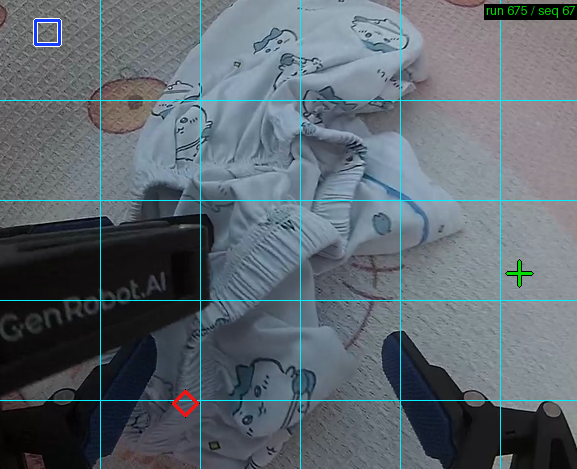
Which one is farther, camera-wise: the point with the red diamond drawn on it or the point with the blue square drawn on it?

the point with the blue square drawn on it

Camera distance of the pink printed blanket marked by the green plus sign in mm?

~146mm

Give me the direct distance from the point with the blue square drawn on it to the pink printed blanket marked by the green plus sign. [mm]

~347mm

